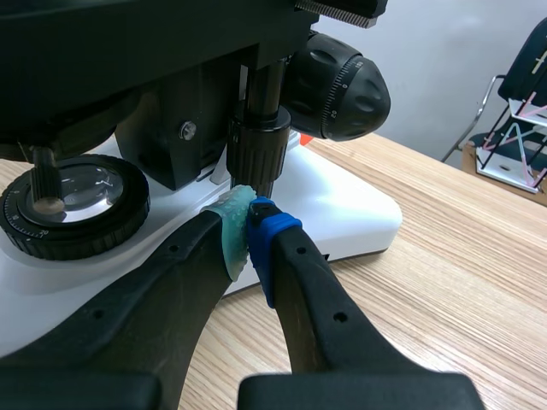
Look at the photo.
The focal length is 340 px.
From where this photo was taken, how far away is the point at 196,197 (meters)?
0.189 meters

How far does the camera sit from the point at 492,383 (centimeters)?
20.7 centimeters

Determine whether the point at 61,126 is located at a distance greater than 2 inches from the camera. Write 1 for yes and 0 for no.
1

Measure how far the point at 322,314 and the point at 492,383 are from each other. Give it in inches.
8.2 inches

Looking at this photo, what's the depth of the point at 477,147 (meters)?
0.964 meters

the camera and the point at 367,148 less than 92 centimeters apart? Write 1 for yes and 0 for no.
1

